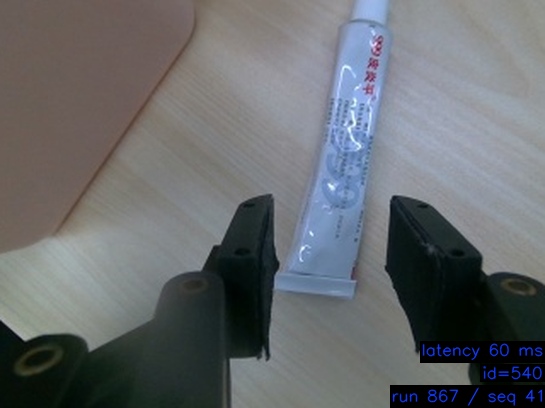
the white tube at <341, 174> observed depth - 0.147 m
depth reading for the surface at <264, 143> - 0.168 m
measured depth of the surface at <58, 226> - 0.190 m
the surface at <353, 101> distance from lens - 0.143 m
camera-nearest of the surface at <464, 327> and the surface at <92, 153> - The surface at <464, 327>
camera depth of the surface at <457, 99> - 0.151 m
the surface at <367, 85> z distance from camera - 0.142 m
